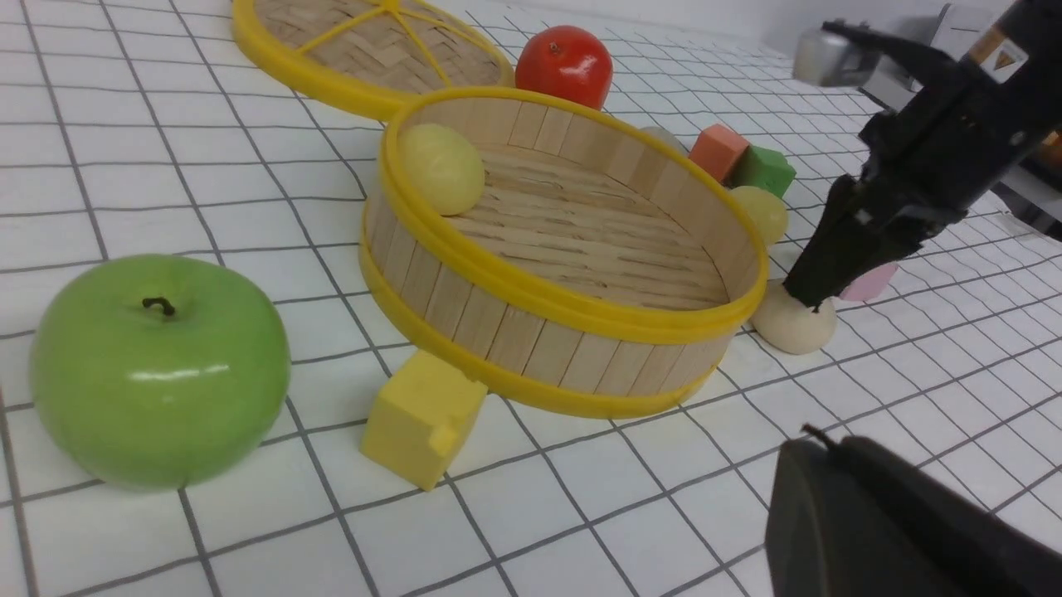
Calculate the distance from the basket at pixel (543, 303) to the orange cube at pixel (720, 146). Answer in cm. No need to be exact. They're about 36 cm apart.
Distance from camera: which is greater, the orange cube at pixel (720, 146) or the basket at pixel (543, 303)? I'd go with the orange cube.
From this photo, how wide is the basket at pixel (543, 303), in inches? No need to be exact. 7 in, roughly.
